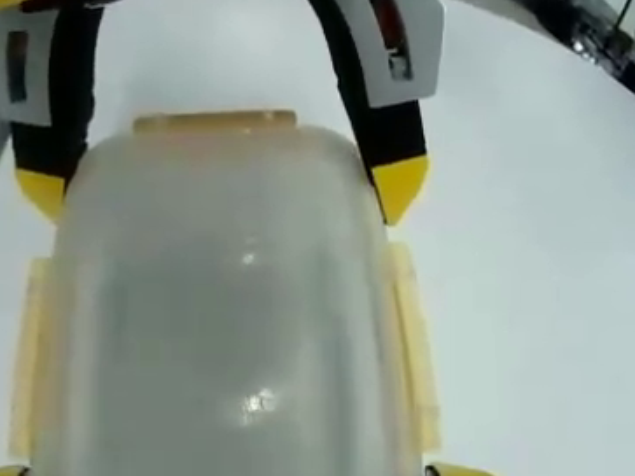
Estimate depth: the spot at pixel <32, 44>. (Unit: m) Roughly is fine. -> Approximately 0.07 m.
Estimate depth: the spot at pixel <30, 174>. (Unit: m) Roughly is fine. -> Approximately 0.11 m.
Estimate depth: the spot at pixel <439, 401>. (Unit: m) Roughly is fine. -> Approximately 0.17 m.
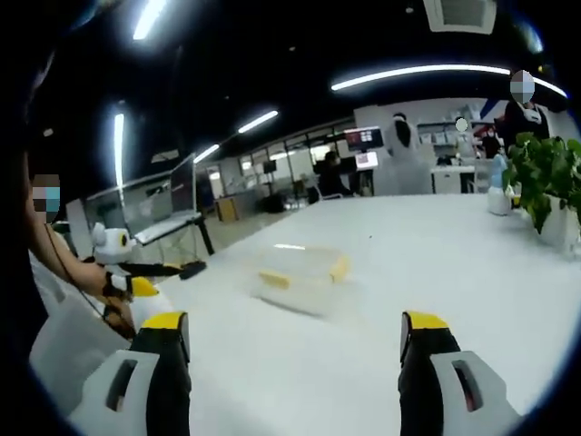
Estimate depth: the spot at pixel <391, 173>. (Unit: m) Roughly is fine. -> Approximately 2.18 m.
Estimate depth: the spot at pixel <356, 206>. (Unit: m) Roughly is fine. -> Approximately 0.92 m.
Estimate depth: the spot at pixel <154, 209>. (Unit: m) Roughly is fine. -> Approximately 4.13 m.
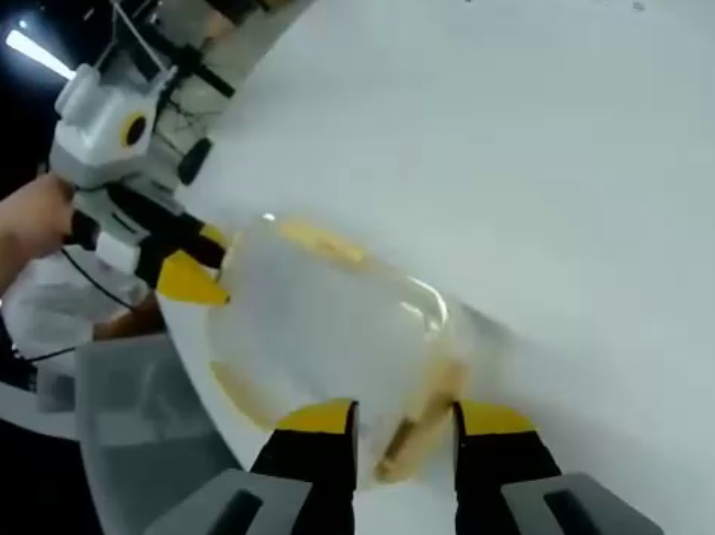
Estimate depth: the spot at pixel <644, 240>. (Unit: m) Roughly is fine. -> Approximately 0.13 m.
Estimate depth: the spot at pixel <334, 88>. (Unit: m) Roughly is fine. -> Approximately 0.36 m.
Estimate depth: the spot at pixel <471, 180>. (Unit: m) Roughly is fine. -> Approximately 0.21 m.
